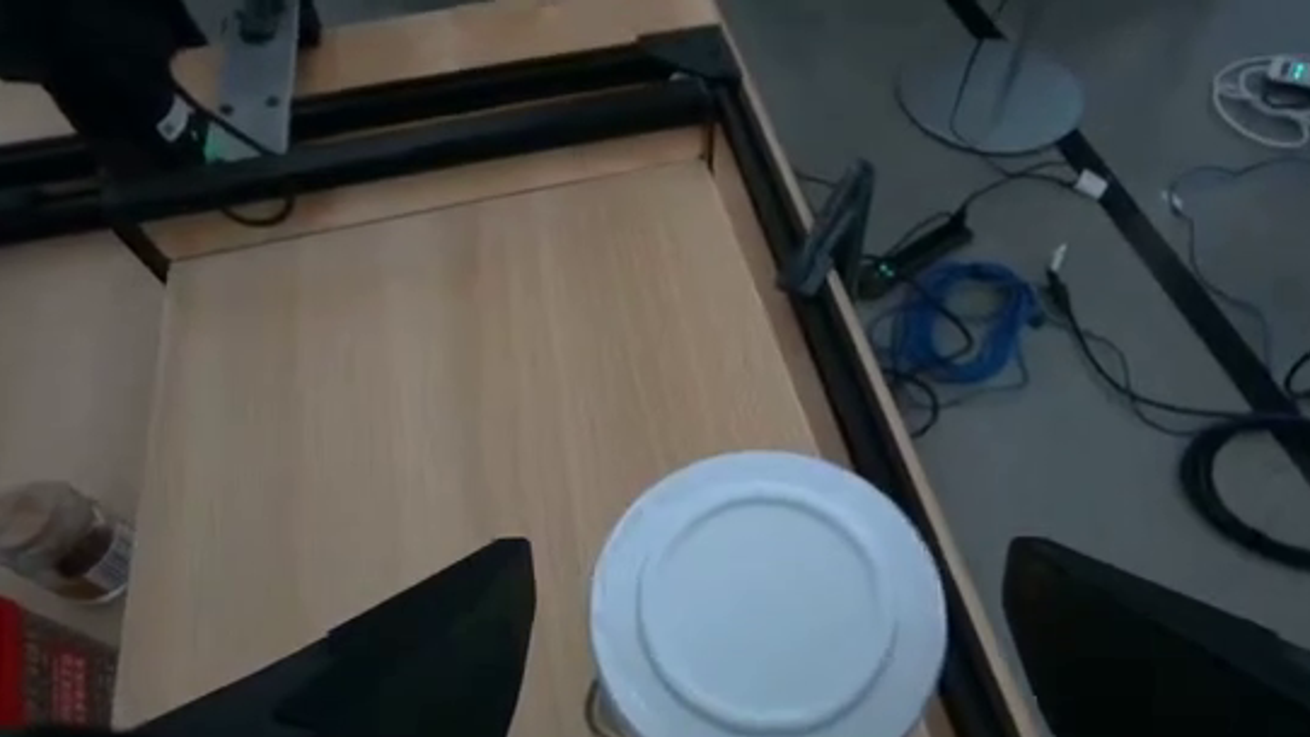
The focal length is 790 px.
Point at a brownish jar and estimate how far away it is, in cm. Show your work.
Position in the image: (61, 537)
Edge pixels: (38, 586), (84, 493)
Size in pixels = sqrt((84 - 38)^2 + (586 - 493)^2) = 104 px
Actual size ≈ 4.3 cm
Depth = focal length * actual size / size in pixels = 790 * 4.3 / 104 = 32.7 cm
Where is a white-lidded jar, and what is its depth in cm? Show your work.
Position in the image: (767, 617)
Edge pixels: (609, 536), (907, 734)
Size in pixels = sqrt((907 - 609)^2 + (734 - 536)^2) = 358 px
Actual size ≈ 4.3 cm
Depth = focal length * actual size / size in pixels = 790 * 4.3 / 358 = 9.5 cm
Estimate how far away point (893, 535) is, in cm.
10.3
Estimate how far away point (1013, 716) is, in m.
0.31
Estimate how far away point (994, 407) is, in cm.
132.8
